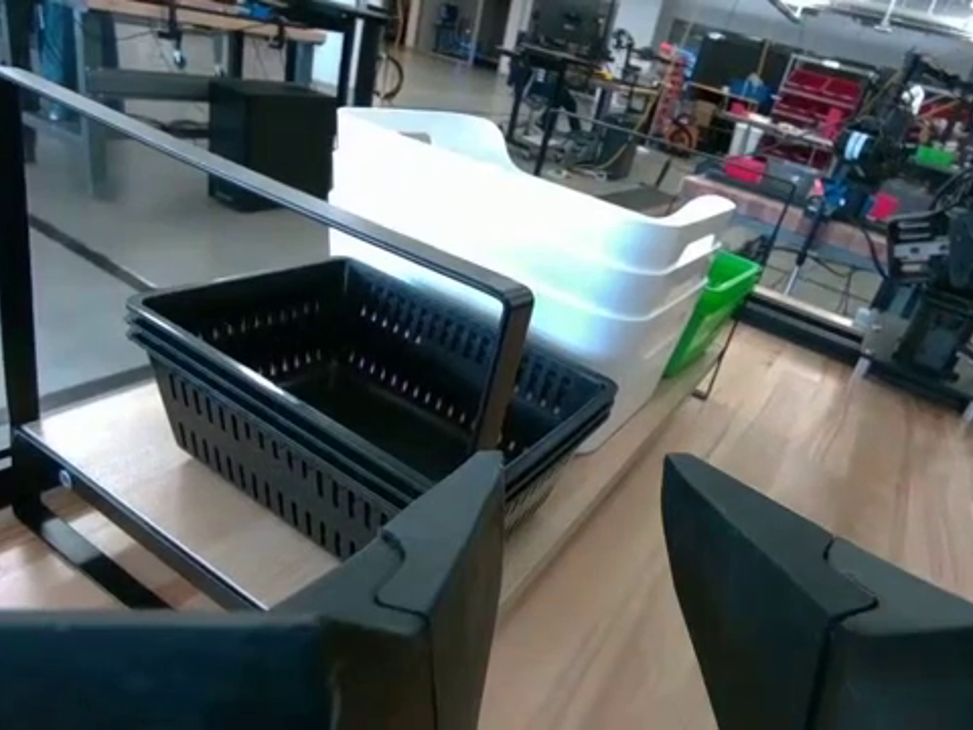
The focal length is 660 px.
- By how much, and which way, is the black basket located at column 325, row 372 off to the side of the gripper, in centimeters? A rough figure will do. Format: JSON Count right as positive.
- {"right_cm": -12}
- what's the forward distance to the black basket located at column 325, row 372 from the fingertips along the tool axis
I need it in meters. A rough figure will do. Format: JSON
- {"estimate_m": 0.21}
